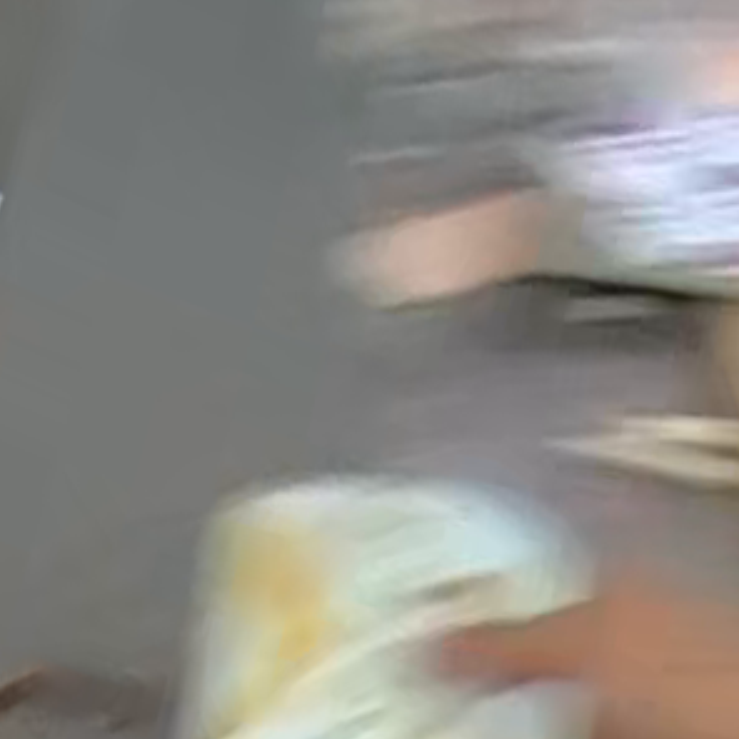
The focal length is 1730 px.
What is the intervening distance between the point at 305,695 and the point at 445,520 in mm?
73

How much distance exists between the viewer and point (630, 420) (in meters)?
2.34

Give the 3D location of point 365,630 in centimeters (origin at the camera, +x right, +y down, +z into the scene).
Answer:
(-0.1, 8.5, 55.6)

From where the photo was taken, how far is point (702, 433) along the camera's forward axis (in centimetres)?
233.4

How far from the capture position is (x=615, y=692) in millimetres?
519

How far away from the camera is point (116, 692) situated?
68.2cm

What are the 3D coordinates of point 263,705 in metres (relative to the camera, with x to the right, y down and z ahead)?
(-0.035, 0.109, 0.556)

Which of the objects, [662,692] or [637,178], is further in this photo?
[637,178]

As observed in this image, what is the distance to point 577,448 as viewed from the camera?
2.39 metres

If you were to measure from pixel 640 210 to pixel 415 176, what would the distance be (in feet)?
1.32

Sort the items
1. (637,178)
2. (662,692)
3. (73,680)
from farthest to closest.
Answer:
(637,178) → (73,680) → (662,692)

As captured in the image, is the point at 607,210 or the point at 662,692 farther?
the point at 607,210

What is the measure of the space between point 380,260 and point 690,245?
1.533 ft

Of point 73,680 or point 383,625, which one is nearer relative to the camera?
point 383,625

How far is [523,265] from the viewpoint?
2638 mm

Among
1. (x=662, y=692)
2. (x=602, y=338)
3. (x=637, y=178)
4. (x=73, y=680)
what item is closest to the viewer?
(x=662, y=692)

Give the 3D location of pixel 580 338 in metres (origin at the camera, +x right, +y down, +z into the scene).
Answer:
(0.294, -0.043, 2.413)

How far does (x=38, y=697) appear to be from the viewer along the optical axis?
26.14 inches

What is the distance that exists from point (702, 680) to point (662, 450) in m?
1.81

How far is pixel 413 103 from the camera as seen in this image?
104.73 inches

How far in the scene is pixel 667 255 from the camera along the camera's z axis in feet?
8.53

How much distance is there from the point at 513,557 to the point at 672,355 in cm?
186.9

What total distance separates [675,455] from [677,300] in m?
0.28
